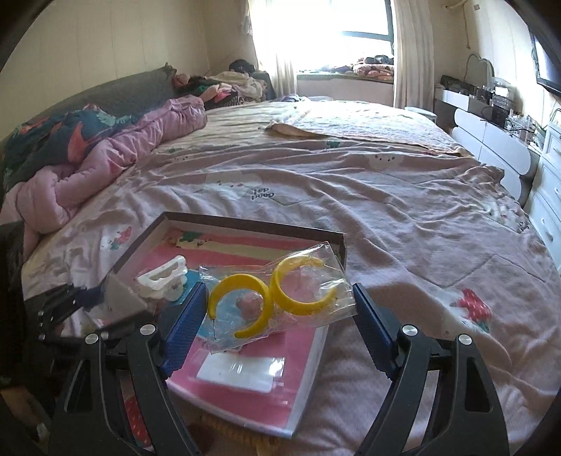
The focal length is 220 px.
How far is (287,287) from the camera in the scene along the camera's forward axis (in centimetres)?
10.9

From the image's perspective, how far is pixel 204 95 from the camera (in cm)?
161.2

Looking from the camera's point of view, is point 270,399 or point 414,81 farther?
point 414,81

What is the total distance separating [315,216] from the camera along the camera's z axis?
33.7cm

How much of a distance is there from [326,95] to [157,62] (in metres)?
2.03

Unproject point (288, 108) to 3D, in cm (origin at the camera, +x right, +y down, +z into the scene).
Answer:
(6.4, -76.6, 120.3)

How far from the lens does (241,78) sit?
6.263 ft

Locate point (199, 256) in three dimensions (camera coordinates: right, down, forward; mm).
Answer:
(-115, 39, 299)

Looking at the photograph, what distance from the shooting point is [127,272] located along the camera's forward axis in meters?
0.27

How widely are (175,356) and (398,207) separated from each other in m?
0.37

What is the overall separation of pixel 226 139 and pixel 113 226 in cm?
55.0

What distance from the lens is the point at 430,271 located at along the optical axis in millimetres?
222

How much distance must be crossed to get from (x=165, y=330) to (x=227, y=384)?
0.12 m

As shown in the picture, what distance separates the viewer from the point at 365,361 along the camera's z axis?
16.6 centimetres

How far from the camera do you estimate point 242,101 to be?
6.094 ft

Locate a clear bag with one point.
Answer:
(280, 294)

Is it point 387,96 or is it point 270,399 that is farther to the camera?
point 387,96
